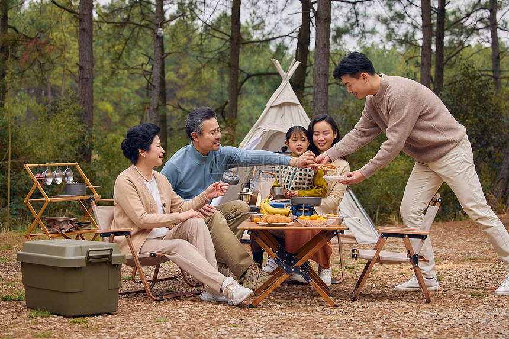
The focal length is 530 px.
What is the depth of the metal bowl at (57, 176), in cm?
609.0
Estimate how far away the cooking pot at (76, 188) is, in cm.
581.2
